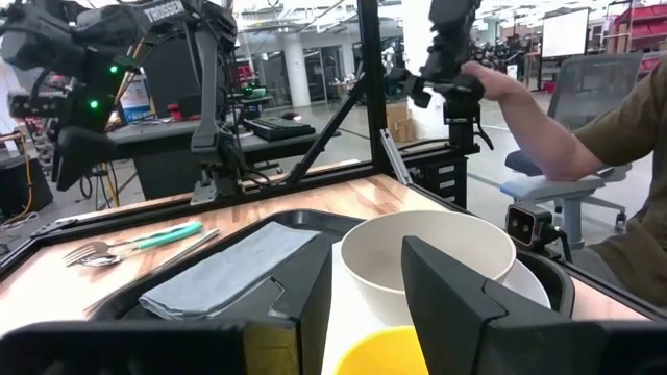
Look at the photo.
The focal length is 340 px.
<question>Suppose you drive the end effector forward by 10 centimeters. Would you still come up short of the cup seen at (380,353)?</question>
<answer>no</answer>
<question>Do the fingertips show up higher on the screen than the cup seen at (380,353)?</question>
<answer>yes</answer>
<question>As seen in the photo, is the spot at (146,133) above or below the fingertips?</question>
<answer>above</answer>
